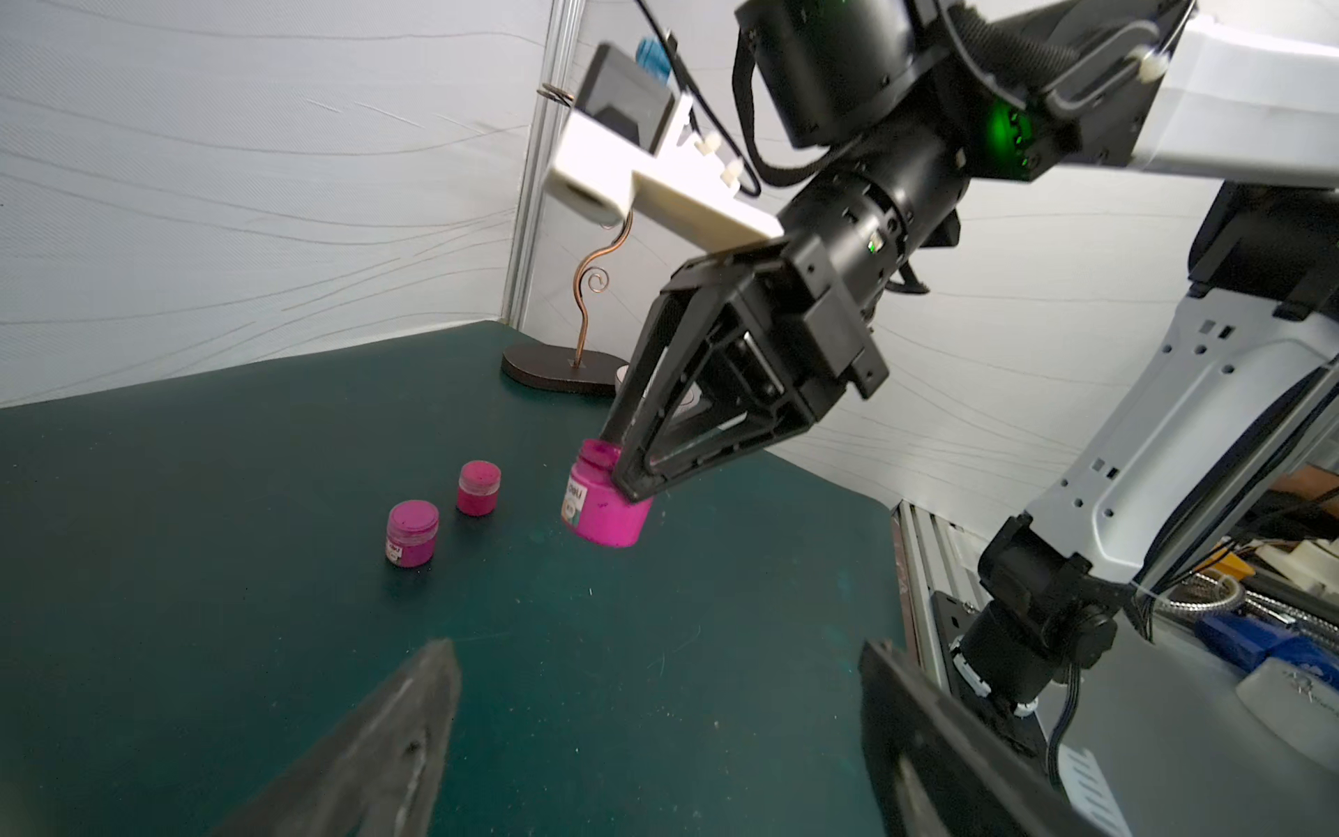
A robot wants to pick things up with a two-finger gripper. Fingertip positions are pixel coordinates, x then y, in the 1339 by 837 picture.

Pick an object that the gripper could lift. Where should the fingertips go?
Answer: [[369, 545], [450, 544]]

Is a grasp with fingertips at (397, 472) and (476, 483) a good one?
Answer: No

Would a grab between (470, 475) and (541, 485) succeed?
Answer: No

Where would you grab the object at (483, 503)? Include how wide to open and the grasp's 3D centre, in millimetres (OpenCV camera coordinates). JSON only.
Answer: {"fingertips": [[444, 495], [508, 502]], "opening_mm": 53, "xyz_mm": [-164, 78, 416]}

